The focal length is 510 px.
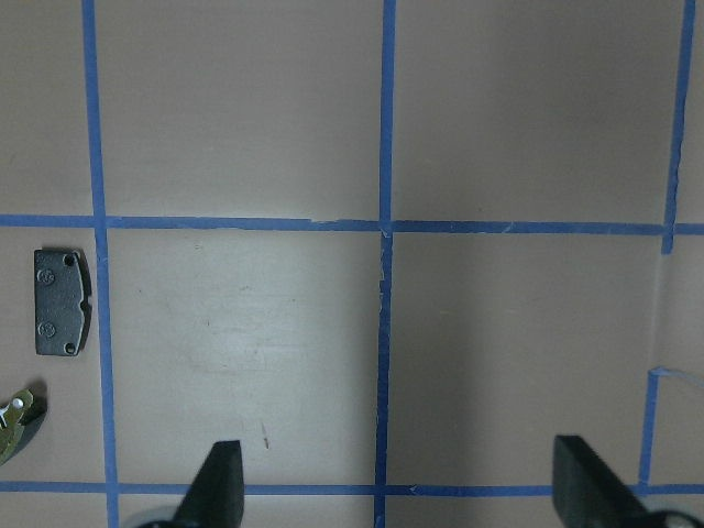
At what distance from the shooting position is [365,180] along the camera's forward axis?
425mm

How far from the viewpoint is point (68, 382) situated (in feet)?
1.451

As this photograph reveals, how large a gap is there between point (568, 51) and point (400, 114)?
0.145 meters

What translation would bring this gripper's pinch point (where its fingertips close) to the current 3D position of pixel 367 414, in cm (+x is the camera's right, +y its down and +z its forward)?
(-0.1, 7.3, 29.0)

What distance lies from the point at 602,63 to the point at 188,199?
14.08 inches

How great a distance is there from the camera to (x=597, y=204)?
1.412 feet

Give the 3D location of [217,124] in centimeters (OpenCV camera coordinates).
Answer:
(-11.2, -11.6, 41.7)

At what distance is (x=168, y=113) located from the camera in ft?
1.363

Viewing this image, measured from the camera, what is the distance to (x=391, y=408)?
0.450 meters

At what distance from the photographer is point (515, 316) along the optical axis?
441 millimetres

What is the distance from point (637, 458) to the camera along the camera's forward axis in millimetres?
460

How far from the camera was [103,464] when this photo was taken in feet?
1.483

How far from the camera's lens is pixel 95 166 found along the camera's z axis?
42.0cm

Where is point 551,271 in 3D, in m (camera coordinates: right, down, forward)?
(0.168, 0.004, 0.437)

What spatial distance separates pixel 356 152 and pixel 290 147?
5.4cm

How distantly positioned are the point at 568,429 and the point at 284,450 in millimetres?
254

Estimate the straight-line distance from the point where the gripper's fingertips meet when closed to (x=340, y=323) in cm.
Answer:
28.1

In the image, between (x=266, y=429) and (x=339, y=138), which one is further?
(x=266, y=429)

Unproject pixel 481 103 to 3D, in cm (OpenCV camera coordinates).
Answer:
(10.4, -13.3, 41.8)

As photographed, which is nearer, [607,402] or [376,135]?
[376,135]

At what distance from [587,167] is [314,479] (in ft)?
1.179

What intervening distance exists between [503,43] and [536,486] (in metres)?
0.386

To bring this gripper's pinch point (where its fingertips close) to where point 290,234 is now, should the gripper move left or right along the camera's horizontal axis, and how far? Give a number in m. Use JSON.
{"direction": "left", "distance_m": 0.066}

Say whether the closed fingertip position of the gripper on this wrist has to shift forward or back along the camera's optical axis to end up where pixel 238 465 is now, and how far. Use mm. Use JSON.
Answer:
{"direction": "back", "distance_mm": 20}

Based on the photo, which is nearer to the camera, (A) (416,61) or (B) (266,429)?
(A) (416,61)
